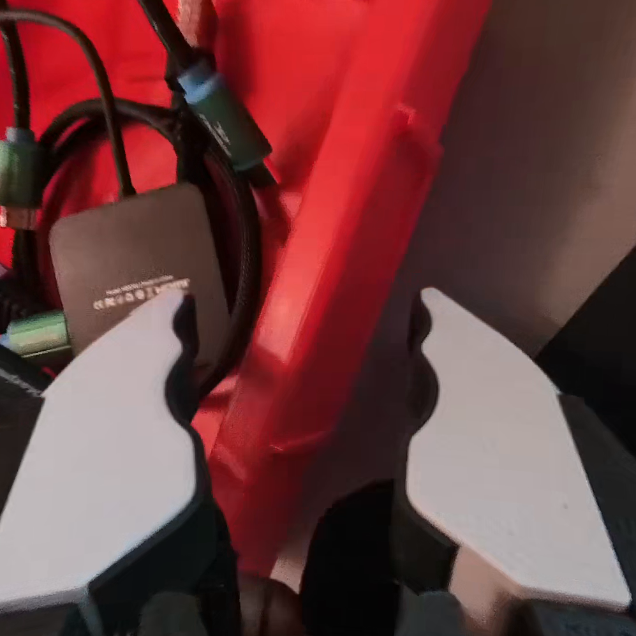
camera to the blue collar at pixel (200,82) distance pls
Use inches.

Roughly 6.1 inches.

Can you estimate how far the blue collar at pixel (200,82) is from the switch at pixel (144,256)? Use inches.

Roughly 2.3 inches.

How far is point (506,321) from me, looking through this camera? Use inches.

Roughly 5.5 inches.

